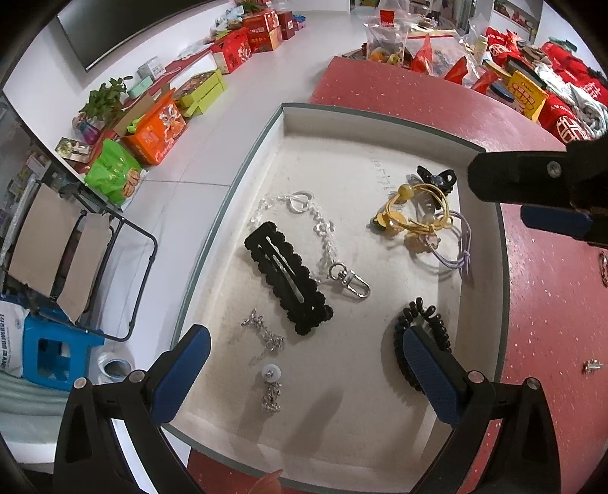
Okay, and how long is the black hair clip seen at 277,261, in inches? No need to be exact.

around 3 inches

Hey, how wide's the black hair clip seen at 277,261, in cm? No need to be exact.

around 3 centimetres

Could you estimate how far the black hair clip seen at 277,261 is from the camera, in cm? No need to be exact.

around 16 centimetres

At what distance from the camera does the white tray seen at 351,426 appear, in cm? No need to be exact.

around 13 centimetres

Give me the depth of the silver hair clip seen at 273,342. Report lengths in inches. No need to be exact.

around 6 inches

